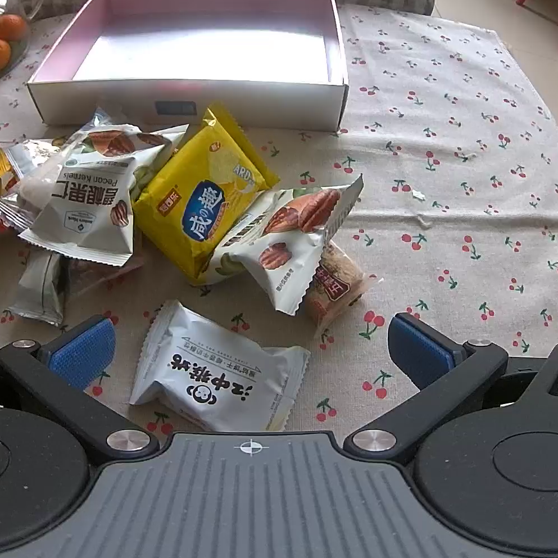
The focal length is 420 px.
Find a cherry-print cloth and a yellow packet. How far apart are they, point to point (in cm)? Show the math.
Cherry-print cloth: pixel (477, 221), depth ≈ 26.4 cm
Yellow packet: pixel (193, 200), depth ≈ 22.5 cm
Difference in the image plane ≈ 19.0 cm
Depth difference = 26.4 - 22.5 = 3.9 cm
Distance = √(difference in the image plane² + depth difference²) = √(19.0² + 3.9²) = 19.4 cm
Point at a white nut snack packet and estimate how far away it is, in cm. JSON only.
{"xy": [224, 383], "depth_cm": 19.3}
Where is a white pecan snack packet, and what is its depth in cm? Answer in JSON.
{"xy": [280, 236], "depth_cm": 19.2}
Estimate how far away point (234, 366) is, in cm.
19.8
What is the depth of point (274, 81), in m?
0.28
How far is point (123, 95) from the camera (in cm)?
29.6
